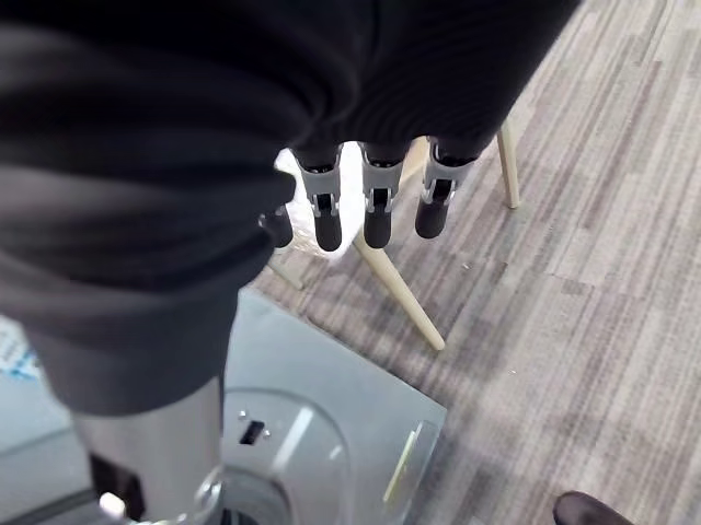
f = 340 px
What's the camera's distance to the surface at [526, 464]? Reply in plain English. From the lens, the surface at [526, 464] is about 46.0 centimetres away.
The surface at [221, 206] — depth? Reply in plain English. From where the picture was taken, the surface at [221, 206] is about 5.5 centimetres away.
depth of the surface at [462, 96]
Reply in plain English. The distance from the camera to the surface at [462, 96] is 7.2 centimetres.
